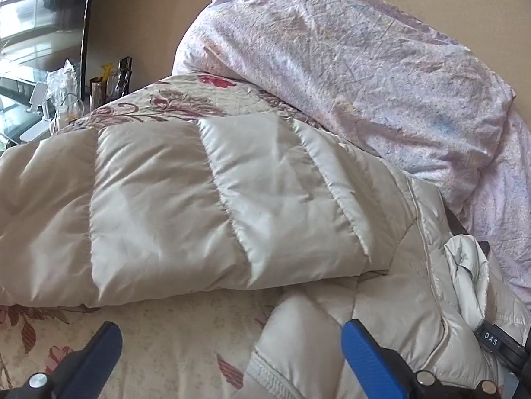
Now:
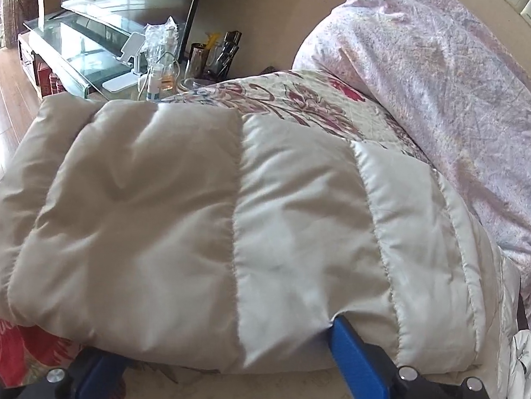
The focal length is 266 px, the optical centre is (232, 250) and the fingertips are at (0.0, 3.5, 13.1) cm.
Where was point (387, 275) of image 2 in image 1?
[226, 209]
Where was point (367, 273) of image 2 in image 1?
[198, 212]
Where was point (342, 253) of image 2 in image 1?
[171, 203]
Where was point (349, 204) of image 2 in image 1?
[183, 166]
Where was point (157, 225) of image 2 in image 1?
[40, 222]
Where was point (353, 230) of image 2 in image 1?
[188, 184]
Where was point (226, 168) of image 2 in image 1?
[83, 172]
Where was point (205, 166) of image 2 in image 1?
[67, 175]
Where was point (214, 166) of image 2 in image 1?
[74, 173]
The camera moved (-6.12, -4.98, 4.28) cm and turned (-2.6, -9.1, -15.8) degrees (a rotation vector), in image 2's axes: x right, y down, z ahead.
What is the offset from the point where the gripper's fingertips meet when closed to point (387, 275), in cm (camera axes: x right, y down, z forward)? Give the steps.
Same point in image 1: (226, 209)
Lens distortion: too large to triangulate
Depth: about 14.1 cm
Right of the camera: about 9.4 cm
Down from the camera: about 1.5 cm
Offset = (right, down, depth) - fingertips = (9.4, 1.5, 14.1) - (0.0, 3.5, 13.1) = (9.4, -2.0, 1.0) cm
Is that point where the fingertips would close? no
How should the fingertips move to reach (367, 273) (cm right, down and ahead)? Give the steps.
Same point in image 1: (198, 212)
Lens distortion: too large to triangulate
Depth: about 13.6 cm
Right of the camera: about 7.6 cm
Down from the camera: about 1.3 cm
Offset = (right, down, depth) - fingertips = (7.6, 1.3, 13.6) - (0.0, 3.5, 13.1) = (7.6, -2.2, 0.5) cm
Is that point where the fingertips would close? no
